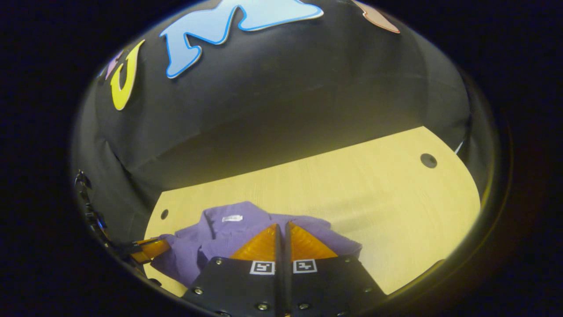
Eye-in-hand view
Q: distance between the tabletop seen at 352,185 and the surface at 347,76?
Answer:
253 millimeters
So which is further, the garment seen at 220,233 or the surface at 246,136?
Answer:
the surface at 246,136
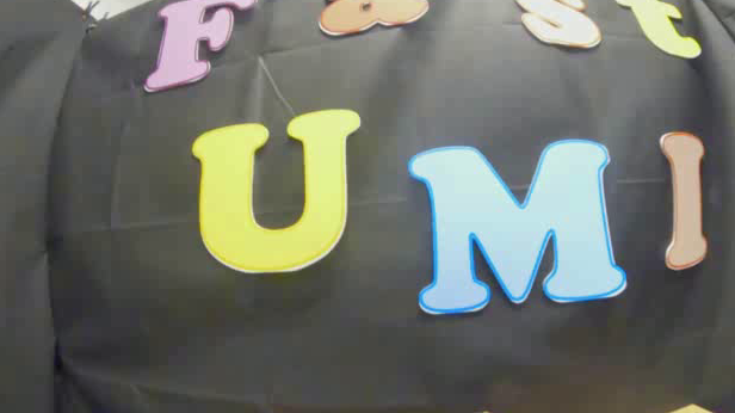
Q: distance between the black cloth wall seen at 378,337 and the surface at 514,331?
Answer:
235 millimeters
